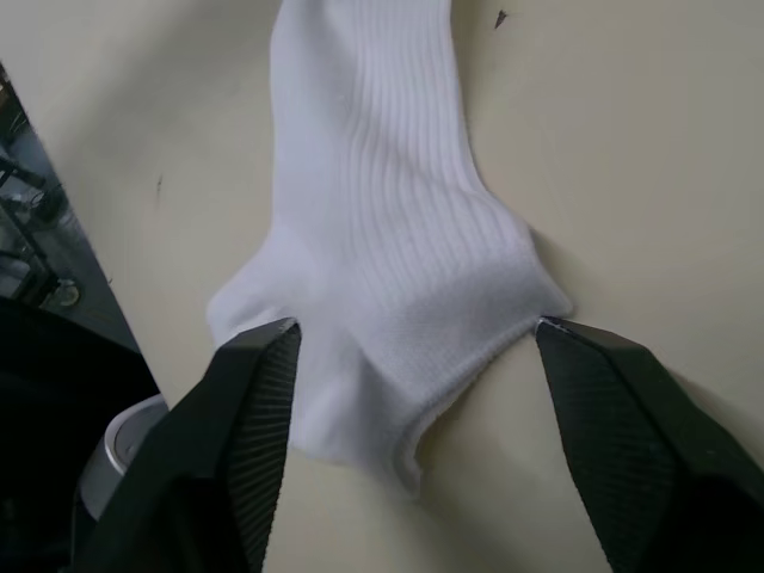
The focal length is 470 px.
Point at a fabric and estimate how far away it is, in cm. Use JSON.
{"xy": [407, 273], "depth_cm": 11.8}
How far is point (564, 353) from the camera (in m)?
0.090
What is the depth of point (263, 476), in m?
0.073
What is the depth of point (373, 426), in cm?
11.6
